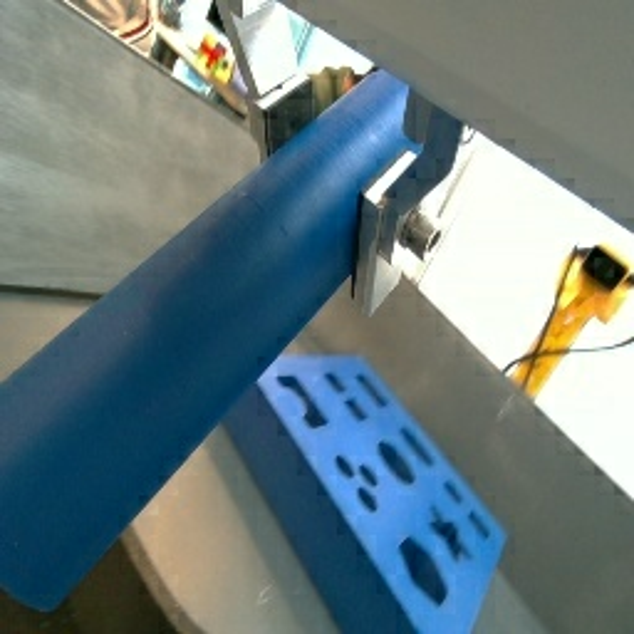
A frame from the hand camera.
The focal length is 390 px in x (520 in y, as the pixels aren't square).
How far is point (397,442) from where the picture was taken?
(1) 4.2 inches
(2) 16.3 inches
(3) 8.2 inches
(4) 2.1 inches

2

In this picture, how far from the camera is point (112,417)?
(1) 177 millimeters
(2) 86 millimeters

2

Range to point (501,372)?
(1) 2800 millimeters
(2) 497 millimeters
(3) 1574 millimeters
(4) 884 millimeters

2

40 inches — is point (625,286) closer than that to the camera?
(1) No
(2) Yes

2

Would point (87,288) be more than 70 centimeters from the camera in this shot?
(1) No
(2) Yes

1

